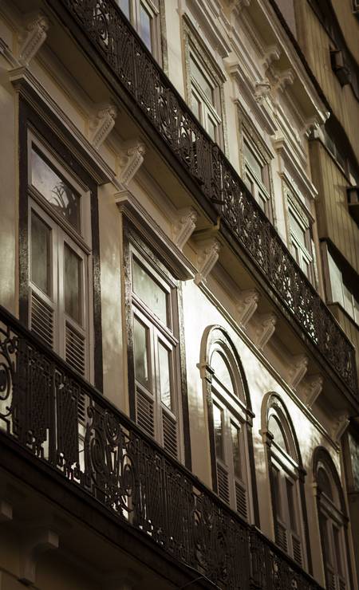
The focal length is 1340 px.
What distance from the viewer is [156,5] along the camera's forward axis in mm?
17875

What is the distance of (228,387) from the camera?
55.6 ft

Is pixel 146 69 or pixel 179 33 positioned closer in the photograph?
pixel 146 69

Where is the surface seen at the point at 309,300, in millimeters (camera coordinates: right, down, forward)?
(1980, 79, 20500)

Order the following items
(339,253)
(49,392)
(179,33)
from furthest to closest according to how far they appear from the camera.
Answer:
(339,253)
(179,33)
(49,392)

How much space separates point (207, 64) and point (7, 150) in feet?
25.3

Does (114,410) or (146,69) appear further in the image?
(146,69)

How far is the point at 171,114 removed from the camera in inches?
632

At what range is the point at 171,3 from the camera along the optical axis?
1836cm

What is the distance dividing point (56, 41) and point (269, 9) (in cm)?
913

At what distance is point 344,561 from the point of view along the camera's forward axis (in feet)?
66.1

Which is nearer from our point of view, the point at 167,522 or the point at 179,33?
the point at 167,522

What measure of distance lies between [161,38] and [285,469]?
612cm

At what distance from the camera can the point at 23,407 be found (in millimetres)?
10344

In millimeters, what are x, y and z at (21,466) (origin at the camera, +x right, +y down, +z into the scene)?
(-1158, 1257, 9812)

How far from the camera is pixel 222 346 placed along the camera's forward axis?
1694cm

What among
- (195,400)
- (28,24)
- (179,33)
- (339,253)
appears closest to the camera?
(28,24)

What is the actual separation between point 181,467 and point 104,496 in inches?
70.1

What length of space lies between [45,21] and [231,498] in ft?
20.5

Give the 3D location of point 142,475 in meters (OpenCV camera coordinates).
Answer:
(-0.34, 1.65, 12.25)

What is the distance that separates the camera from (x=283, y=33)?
22.4 m

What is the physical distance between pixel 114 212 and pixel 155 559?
13.6ft

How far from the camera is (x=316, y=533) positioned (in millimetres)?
19156
